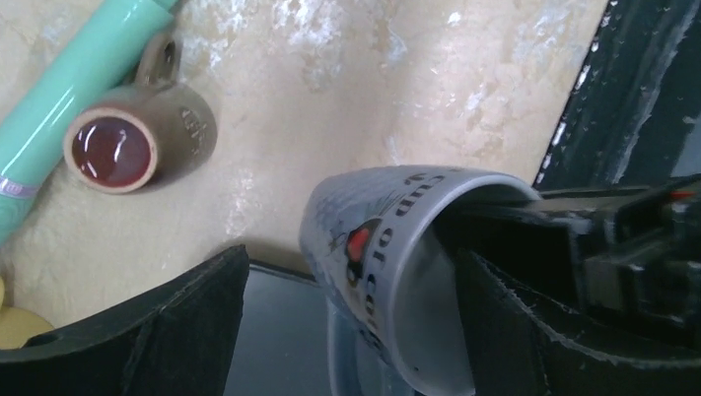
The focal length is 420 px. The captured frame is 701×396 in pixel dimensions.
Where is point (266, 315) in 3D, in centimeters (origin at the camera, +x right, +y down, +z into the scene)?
(-6.4, 9.0, 33.1)

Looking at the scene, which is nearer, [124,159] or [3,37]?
[124,159]

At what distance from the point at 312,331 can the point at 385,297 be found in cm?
24.4

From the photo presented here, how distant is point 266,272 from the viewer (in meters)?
0.307

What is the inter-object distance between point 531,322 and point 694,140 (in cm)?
35.9

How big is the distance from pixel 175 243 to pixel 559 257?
0.274m

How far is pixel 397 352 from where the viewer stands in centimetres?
11.5

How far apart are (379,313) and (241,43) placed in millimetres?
224

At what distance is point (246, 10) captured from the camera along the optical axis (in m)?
0.273

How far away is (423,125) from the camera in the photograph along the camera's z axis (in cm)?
30.7

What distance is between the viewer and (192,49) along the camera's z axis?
0.275 m

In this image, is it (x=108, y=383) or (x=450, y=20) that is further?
(x=450, y=20)

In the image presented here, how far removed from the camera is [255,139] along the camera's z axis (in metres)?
0.296

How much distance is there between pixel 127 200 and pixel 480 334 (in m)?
0.265

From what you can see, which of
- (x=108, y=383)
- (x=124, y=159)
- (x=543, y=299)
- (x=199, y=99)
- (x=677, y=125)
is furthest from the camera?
(x=677, y=125)

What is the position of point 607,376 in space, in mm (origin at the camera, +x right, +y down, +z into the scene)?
(32, 23, 52)

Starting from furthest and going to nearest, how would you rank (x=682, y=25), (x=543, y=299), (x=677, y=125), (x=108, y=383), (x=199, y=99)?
(x=677, y=125) > (x=682, y=25) > (x=199, y=99) > (x=543, y=299) > (x=108, y=383)

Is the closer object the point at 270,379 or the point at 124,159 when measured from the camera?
the point at 124,159

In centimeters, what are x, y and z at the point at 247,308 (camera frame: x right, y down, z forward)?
(-7.7, 8.4, 32.7)

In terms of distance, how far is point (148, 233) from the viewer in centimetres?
30.5

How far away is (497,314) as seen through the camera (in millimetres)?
97

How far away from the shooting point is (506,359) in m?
0.091

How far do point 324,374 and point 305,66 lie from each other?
243mm
